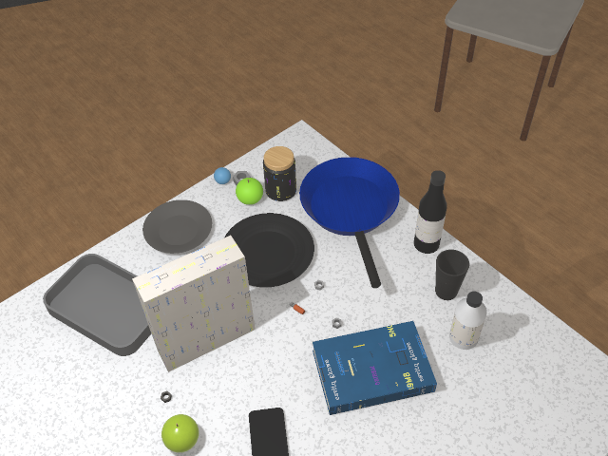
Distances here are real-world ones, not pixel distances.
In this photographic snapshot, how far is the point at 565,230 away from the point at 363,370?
1544 millimetres

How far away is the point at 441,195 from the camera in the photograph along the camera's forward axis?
1562 millimetres

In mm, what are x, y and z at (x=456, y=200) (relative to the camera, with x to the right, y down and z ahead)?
(588, -104, 2828)

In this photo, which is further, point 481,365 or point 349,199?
point 349,199

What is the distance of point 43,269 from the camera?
8.743ft

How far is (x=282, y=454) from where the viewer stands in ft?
4.56

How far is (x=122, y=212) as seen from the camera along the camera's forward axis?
9.282 ft

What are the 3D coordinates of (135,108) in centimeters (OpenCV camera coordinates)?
(-73.7, -52.1, 320.5)

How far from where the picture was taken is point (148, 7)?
12.091 ft

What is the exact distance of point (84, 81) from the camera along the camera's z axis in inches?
131.14

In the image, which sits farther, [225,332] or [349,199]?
[349,199]

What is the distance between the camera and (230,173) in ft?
6.01

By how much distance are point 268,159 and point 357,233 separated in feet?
0.90

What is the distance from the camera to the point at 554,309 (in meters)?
2.51

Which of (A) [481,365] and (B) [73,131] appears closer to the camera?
(A) [481,365]

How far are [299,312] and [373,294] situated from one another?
171 mm

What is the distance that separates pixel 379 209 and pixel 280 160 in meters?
0.27

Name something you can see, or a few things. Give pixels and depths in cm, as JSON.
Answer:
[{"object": "cup", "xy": [452, 266], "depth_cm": 159.6}, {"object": "book", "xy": [372, 368], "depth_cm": 147.0}]
